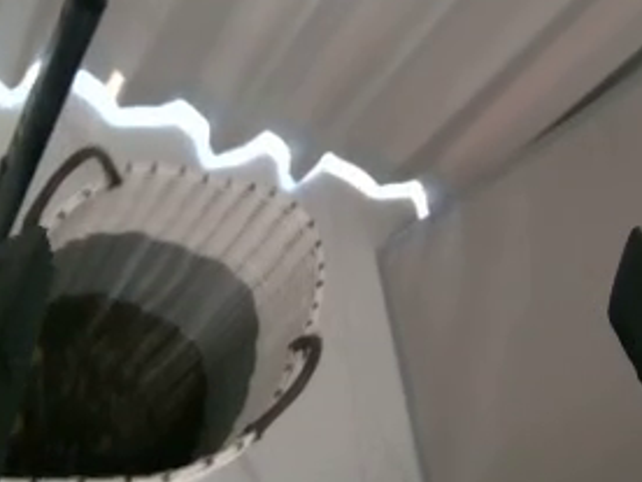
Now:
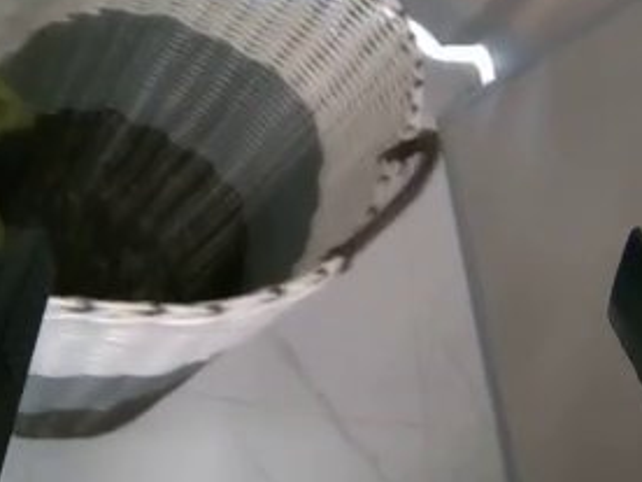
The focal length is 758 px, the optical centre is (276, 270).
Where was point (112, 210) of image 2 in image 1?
[101, 360]
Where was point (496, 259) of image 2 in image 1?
[428, 374]
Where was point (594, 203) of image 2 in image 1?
[501, 329]
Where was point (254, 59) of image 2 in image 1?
[204, 255]
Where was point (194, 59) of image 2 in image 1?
[159, 257]
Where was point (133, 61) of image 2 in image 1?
[112, 261]
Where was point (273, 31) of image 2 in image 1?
[217, 237]
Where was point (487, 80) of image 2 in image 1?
[421, 214]
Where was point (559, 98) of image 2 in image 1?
[473, 237]
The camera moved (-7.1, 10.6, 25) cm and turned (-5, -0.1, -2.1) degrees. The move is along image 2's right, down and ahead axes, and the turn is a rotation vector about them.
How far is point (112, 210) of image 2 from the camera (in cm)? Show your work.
Match in image 1: (101, 360)
Lens distortion: small
Corrected for the turn = (101, 360) rotated by (5, 0.1, 2.1) degrees = (102, 287)
Shift in y = 287 - 210 = 77 px
Pixels from centre = 287 - 270 = 17 px
Depth = (focal length × move down - pixels from centre × move ahead) / shift = (758 × 10.6 - 17 × 25) / 77 = (8034.8 - 425) / 77 = 7609.8 / 77 = 98.8 cm
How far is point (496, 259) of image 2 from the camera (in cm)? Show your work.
Match in image 1: (428, 374)
Lens distortion: small
Corrected for the turn = (428, 374) rotated by (5, 0.1, 2.1) degrees = (425, 313)
Shift in x = 425 - 496 = -71 px
Pixels from centre = 425 - 276 = 149 px
Depth = (focal length × move right - pixels from centre × move ahead) / shift = (758 × (-7.1) - 149 × 25) / (-71) = (-5381.8 - 3725) / (-71) = -9106.8 / (-71) = 128.3 cm
